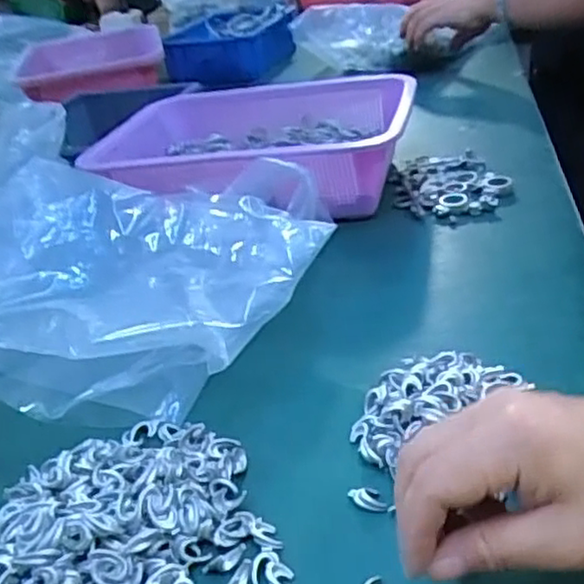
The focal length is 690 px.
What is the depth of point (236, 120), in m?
0.67
